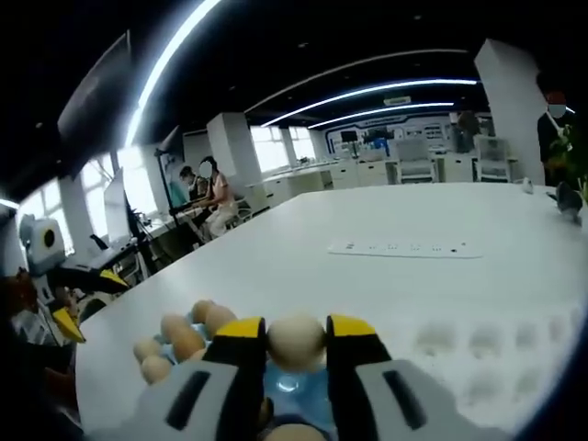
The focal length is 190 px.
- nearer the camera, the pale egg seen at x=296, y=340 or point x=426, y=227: the pale egg seen at x=296, y=340
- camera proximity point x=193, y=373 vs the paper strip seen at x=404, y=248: point x=193, y=373
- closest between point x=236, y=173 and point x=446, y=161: point x=446, y=161
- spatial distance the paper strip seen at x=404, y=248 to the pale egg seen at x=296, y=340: 0.29 meters
